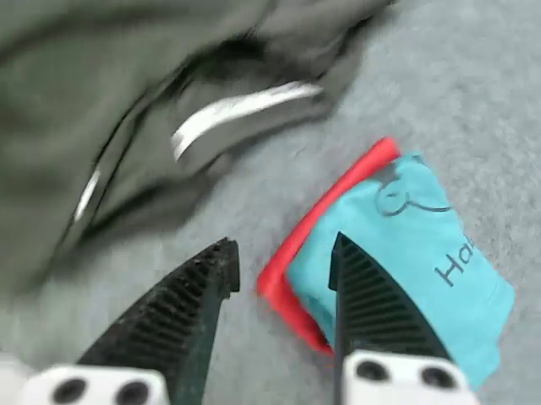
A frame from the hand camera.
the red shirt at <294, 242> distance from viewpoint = 0.248 m
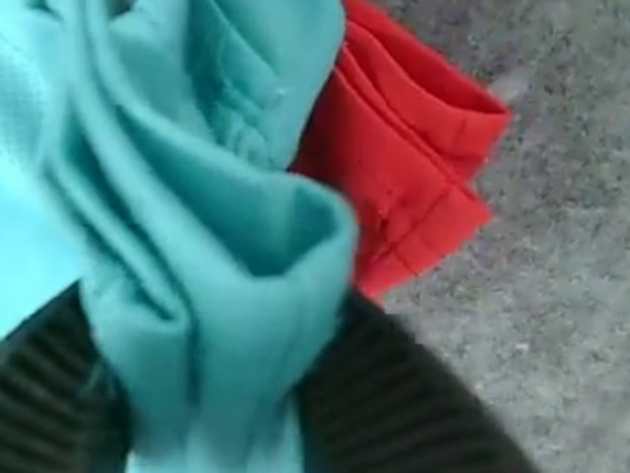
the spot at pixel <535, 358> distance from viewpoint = 0.214 m
